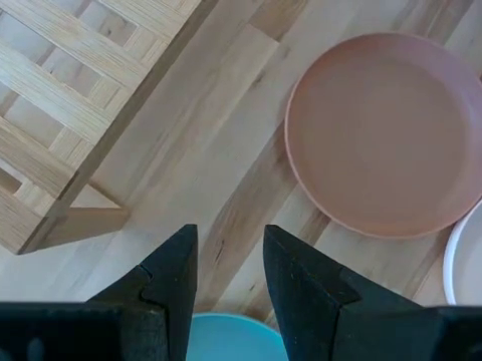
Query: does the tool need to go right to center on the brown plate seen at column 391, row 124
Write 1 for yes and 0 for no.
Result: 1
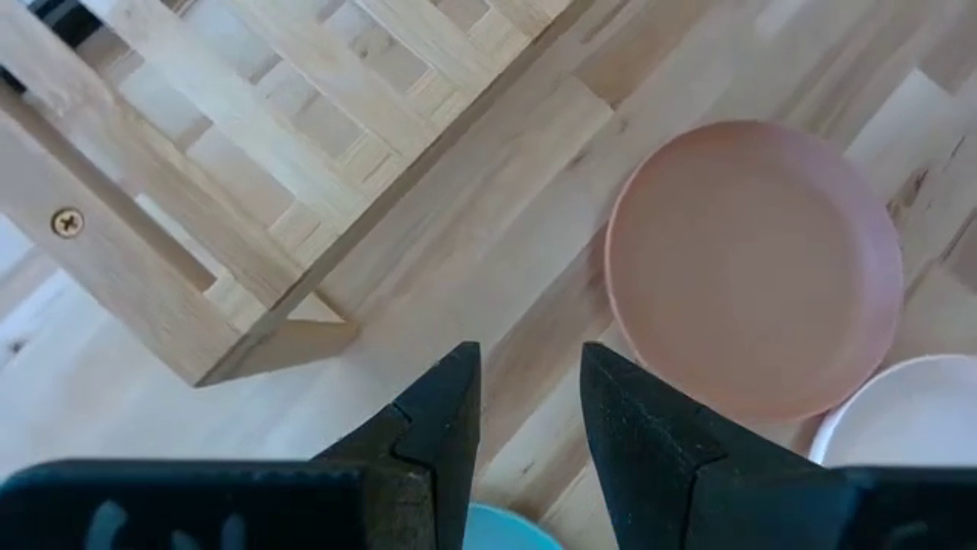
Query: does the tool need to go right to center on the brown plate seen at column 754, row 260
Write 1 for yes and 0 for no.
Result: 1
